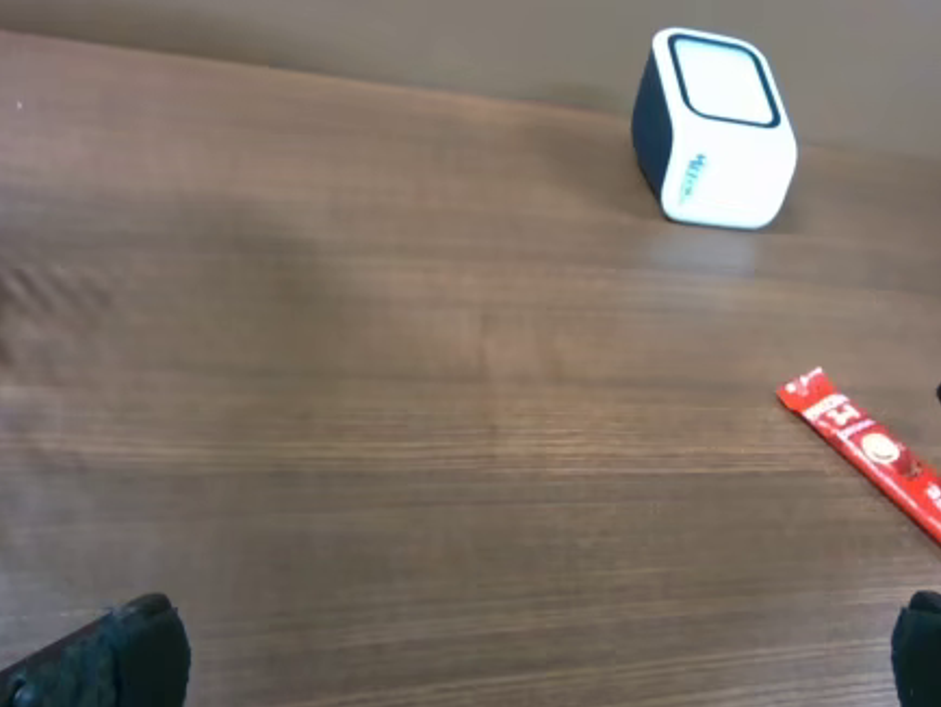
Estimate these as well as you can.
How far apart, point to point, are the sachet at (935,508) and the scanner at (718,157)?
246mm

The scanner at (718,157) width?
110mm

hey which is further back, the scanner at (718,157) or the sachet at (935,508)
the scanner

